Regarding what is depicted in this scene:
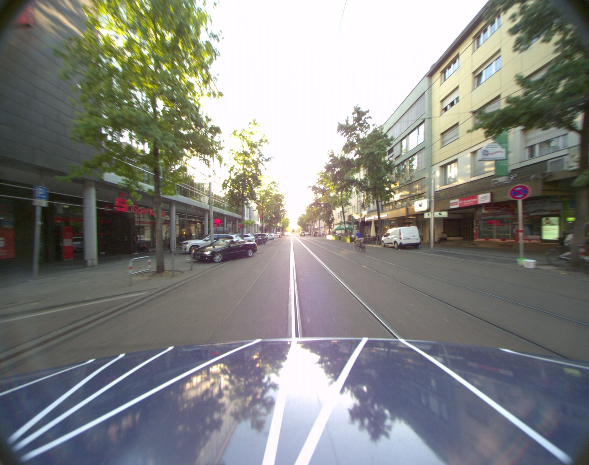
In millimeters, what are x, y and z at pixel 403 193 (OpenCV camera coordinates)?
(13329, -5068, 25575)

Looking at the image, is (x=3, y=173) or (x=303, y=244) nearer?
(x=3, y=173)

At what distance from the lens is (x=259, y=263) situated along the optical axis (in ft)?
37.6

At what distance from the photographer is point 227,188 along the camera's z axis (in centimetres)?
2163

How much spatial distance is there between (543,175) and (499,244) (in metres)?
6.09

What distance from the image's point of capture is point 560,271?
7733 millimetres

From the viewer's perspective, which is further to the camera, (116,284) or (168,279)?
(168,279)

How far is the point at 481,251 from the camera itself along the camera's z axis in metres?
13.8

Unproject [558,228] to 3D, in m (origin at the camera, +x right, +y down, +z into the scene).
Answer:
(13.83, -0.32, 10.87)

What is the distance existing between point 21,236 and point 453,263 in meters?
20.1

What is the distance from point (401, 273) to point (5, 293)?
12568mm

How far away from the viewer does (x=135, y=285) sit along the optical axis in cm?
711

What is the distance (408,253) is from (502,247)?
5.80m

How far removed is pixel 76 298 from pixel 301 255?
35.1 feet

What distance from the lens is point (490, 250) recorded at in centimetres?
1378

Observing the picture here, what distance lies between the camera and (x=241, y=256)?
43.4ft

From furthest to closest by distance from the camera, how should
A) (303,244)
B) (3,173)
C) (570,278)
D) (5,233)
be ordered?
(303,244)
(5,233)
(3,173)
(570,278)

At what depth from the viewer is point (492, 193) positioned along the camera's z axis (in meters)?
11.8

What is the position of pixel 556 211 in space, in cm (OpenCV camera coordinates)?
(1376, -123, 1091)

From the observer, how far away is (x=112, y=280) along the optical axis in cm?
758

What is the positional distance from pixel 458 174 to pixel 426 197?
361cm

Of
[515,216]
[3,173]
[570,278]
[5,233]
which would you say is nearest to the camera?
[570,278]

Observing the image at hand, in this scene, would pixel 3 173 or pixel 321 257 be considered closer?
pixel 3 173
